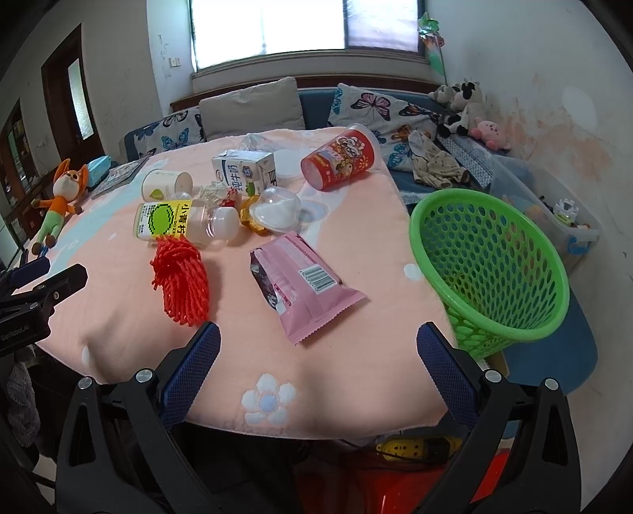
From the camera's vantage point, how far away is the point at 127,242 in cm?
31.5

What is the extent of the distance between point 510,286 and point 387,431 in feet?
1.20

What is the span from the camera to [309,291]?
8.04 inches

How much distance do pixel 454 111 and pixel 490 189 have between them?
65.0 centimetres

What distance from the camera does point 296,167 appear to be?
0.44 meters

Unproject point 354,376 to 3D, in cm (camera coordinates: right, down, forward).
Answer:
(2.8, 9.5, 17.4)

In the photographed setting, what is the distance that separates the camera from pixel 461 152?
38.59 inches

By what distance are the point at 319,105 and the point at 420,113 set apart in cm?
55.7

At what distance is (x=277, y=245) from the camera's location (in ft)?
0.82

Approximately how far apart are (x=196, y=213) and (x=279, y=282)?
0.466 feet

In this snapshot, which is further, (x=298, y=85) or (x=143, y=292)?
(x=298, y=85)

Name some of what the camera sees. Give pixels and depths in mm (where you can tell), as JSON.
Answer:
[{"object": "clear storage bin", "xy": [554, 206]}, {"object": "pink wrapper", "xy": [305, 281], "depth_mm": 212}, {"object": "green basket", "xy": [491, 265], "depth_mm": 386}, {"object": "red net", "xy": [182, 277]}, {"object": "yellow power strip", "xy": [419, 449], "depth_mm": 318}]

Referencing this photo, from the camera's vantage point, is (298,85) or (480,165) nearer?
(480,165)

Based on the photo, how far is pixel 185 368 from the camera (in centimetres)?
7.3

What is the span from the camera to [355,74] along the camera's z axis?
1.35 m

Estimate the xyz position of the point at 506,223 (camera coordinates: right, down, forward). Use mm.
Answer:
(328, -55, 332)

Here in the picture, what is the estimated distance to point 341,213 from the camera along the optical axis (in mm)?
327

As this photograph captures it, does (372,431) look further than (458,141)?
No
